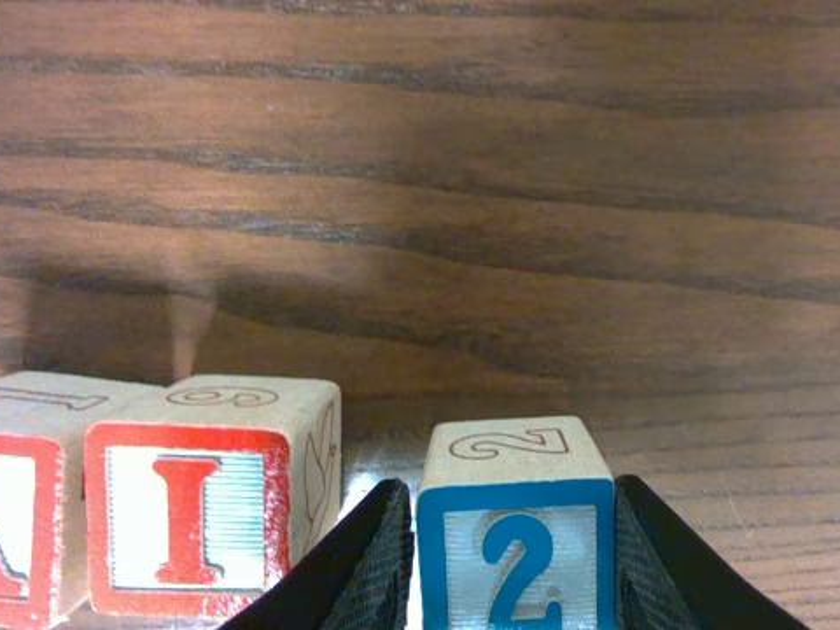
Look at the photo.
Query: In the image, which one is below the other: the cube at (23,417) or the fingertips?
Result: the fingertips
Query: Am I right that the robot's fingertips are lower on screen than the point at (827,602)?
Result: no
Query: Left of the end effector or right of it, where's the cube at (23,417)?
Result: left
